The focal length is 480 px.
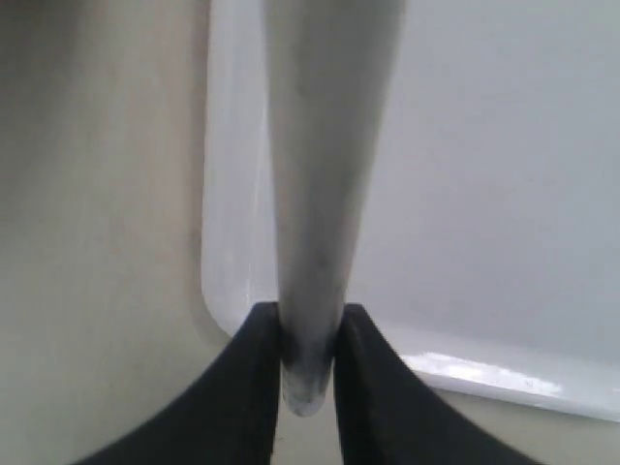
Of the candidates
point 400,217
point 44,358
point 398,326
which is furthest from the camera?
point 44,358

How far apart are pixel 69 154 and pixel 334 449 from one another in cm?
17.7

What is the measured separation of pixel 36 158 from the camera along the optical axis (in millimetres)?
171

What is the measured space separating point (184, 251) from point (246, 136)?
56 mm

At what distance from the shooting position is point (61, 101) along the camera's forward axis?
0.524ft

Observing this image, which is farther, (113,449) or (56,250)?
(56,250)

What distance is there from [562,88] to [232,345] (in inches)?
4.50

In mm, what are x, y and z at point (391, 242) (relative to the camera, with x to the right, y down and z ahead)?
(29, 11, 167)

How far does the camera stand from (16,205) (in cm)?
18.3

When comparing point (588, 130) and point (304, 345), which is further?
point (588, 130)

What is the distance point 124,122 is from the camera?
160mm

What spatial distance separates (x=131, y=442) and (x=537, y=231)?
0.457 ft

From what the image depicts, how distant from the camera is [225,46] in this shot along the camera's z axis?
142 mm

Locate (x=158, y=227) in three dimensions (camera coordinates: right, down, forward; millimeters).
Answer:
(-56, 6, 179)

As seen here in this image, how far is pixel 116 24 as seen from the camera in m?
0.145

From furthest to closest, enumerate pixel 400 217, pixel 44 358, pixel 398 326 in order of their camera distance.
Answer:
pixel 44 358 → pixel 398 326 → pixel 400 217

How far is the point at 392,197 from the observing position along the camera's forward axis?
159 millimetres

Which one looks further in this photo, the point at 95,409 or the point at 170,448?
the point at 95,409

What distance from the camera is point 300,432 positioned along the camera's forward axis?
0.747ft

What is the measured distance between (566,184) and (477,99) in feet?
0.132

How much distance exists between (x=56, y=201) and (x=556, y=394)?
7.99 inches

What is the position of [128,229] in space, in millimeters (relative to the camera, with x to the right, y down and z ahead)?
(-68, 7, 181)

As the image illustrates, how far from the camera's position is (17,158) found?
172mm
